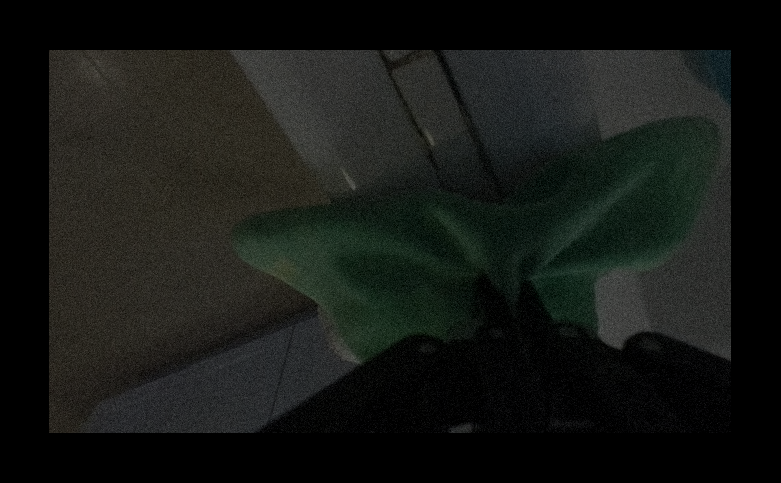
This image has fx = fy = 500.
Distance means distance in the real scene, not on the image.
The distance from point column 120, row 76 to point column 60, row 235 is 0.471m.
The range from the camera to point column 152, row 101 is 1.083m.
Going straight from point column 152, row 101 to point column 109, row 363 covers 0.866m.
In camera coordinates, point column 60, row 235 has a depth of 1.279m.
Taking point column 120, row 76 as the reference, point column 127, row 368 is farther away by 0.481m.
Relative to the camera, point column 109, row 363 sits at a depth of 1.529m.
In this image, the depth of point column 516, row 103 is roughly 0.156m.
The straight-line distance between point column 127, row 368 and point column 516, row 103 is 1.665m.
